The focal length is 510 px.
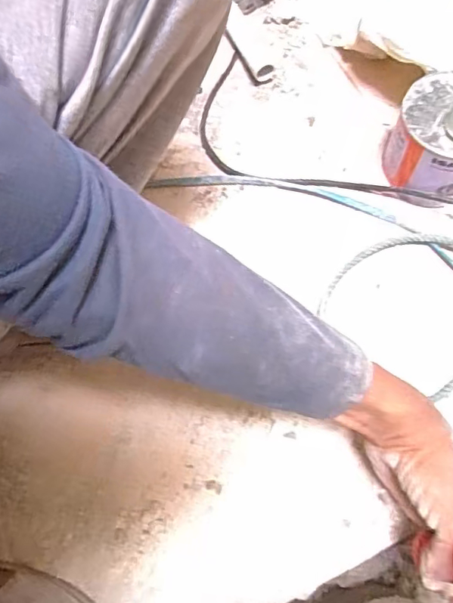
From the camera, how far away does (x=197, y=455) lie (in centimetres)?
46.5

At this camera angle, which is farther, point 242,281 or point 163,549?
point 163,549

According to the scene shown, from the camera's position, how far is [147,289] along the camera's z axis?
26.2 centimetres

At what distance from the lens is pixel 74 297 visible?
0.250 metres

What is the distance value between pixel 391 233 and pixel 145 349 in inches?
13.07

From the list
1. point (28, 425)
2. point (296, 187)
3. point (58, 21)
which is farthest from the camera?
point (296, 187)

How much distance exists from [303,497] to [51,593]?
208 mm

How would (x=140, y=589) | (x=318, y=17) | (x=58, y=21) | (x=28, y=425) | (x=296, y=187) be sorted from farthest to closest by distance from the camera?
(x=318, y=17) → (x=296, y=187) → (x=28, y=425) → (x=140, y=589) → (x=58, y=21)

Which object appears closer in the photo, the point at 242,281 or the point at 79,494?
the point at 242,281

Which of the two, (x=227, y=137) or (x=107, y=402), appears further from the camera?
(x=227, y=137)

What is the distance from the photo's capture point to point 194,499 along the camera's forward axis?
453 millimetres

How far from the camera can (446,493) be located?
0.327 meters

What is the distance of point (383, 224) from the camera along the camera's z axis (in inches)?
20.53

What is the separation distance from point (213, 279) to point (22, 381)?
30.1 centimetres

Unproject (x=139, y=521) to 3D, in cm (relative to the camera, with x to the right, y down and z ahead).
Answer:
(-7.2, 18.2, 44.7)

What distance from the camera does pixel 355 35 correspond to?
0.551 m

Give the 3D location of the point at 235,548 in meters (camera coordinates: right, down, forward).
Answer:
(0.008, 0.201, 0.439)

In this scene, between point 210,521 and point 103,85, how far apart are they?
14.09 inches

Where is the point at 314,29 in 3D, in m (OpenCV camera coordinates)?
(0.111, -0.341, 0.619)

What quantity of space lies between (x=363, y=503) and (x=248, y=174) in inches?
13.30

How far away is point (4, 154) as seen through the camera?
0.191 metres

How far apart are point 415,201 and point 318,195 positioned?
0.101m

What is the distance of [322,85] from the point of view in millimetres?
591
